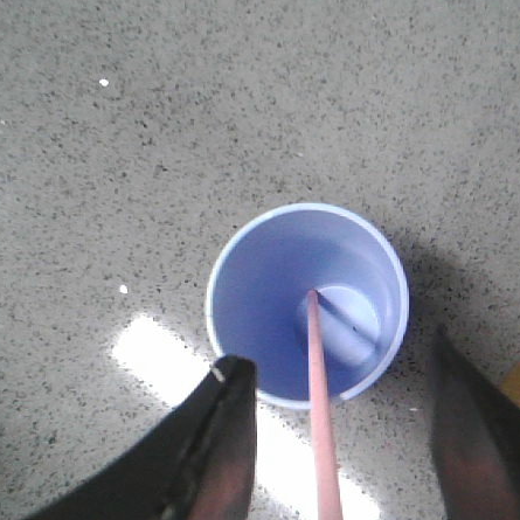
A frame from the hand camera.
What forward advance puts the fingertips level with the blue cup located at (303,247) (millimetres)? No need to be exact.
Around 147 mm to go.
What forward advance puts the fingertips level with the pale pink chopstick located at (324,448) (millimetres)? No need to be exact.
Around 33 mm to go.
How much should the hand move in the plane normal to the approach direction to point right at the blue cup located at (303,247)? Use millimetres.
The in-plane displacement from the gripper axis to the blue cup located at (303,247) amounts to 15 mm left and 26 mm down.
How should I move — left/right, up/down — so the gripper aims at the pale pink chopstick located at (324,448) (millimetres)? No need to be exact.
4 mm left and 41 mm down, then it's aligned.
